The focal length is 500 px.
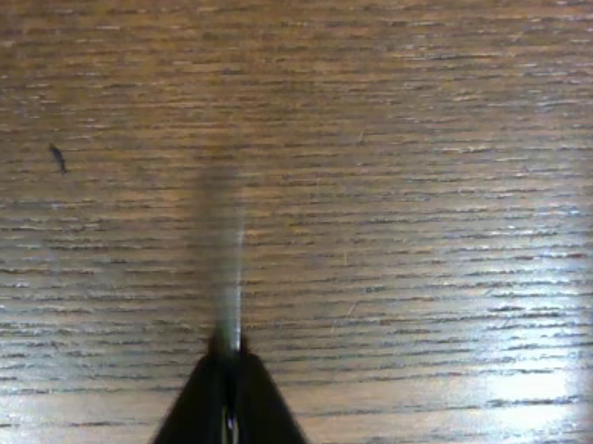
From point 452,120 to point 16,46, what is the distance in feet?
0.25

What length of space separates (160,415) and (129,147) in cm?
5.5

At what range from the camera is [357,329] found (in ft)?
0.33

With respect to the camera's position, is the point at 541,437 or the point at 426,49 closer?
the point at 426,49

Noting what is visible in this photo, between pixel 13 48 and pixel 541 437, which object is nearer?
pixel 13 48

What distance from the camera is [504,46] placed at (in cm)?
8.7

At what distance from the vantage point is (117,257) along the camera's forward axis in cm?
9.0

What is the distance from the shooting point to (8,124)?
3.20 inches

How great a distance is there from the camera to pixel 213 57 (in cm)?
8.2

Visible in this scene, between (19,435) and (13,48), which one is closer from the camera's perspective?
(13,48)

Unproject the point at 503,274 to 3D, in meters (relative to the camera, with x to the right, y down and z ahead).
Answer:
(0.038, 0.010, 0.099)

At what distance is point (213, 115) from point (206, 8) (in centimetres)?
1.8

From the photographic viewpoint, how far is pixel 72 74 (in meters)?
0.08

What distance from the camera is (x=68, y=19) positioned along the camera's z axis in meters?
0.08

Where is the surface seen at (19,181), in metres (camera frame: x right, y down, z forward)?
(-0.050, -0.007, 0.084)

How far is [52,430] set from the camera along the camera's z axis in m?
0.10

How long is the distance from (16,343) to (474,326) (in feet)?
0.29

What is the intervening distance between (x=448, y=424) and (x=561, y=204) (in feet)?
0.16

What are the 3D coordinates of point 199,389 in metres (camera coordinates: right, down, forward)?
(-0.015, 0.026, 0.076)

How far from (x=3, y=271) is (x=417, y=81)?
0.272ft

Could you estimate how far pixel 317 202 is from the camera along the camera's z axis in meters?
0.09
